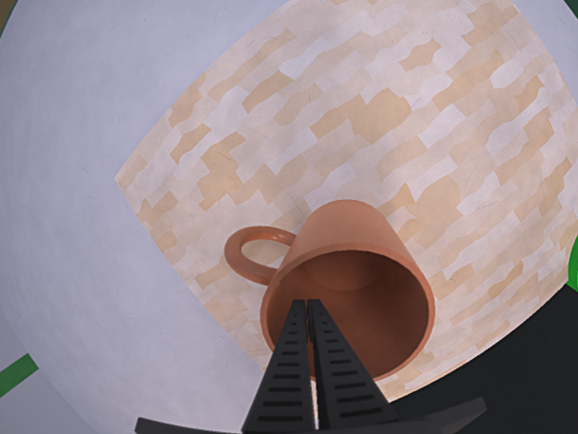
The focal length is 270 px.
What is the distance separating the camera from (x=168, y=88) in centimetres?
21.4

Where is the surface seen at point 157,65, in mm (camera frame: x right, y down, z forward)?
(-130, -149, 211)

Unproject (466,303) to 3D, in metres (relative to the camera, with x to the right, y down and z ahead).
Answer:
(0.166, 0.081, 0.203)

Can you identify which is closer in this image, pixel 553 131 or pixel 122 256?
pixel 553 131

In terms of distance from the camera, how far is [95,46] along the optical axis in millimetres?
218

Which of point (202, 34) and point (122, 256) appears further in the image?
point (122, 256)

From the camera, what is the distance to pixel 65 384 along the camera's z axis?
447mm

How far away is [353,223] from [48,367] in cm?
90.3

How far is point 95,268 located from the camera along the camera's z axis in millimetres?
286

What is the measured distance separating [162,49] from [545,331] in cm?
78.4

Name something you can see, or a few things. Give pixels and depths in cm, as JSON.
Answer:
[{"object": "mug", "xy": [345, 283], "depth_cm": 21.6}]

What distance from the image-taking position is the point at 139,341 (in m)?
0.30

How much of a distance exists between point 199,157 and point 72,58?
26.5 cm

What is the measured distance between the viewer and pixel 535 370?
0.960 feet

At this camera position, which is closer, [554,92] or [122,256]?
[554,92]

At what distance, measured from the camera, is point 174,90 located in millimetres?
213

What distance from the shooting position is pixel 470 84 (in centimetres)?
16.3

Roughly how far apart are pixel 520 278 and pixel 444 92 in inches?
7.44
